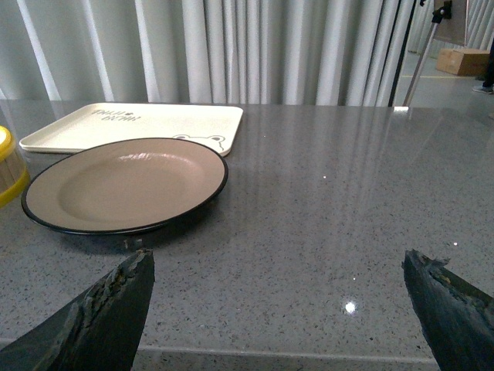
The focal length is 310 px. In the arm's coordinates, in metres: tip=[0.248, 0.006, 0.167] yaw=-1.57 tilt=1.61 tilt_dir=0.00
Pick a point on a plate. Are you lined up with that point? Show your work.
Plate: at (124, 187)
Going straight down, the gripper lands: below the picture
Gap right in the picture ≈ -0.168 m
Gap up in the picture ≈ 0.269 m
Picture right, in the arm's axes = (cos(yaw), sin(yaw)) = (cos(-1.57), sin(-1.57)) = (0.001, -1.000)
Picture up, in the arm's axes = (-sin(yaw), cos(yaw)) = (1.000, 0.001)
Move = gap right * picture right + gap up * picture up = -0.168 * (0.001, -1.000) + 0.269 * (1.000, 0.001) = (0.269, 0.168) m
New position = tip + move = (0.248, 0.006) + (0.269, 0.168) = (0.517, 0.174) m
Length of the move = sqrt(0.269^2 + 0.168^2) = 0.317 m
Lined up (within 0.02 m)? 0.317 >= 0.02, so no
